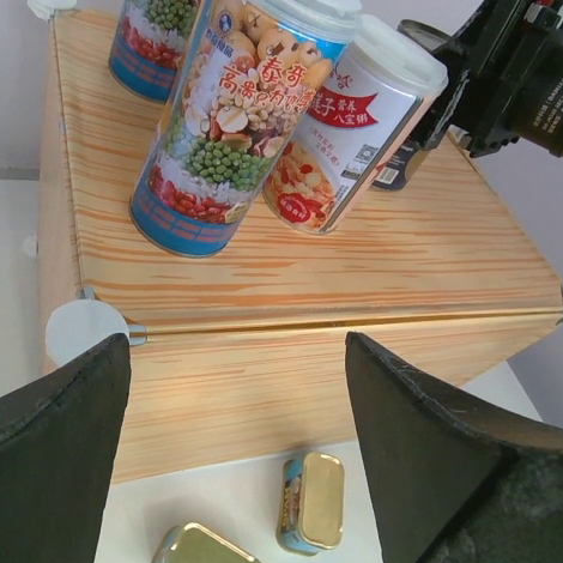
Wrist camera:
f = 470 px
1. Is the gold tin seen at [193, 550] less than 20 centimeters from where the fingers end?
no
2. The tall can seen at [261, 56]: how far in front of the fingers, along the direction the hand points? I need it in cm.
10.3
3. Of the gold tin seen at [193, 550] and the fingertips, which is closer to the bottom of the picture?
the gold tin seen at [193, 550]
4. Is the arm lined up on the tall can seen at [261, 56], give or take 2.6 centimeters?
no
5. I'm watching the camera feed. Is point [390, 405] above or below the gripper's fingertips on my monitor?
below
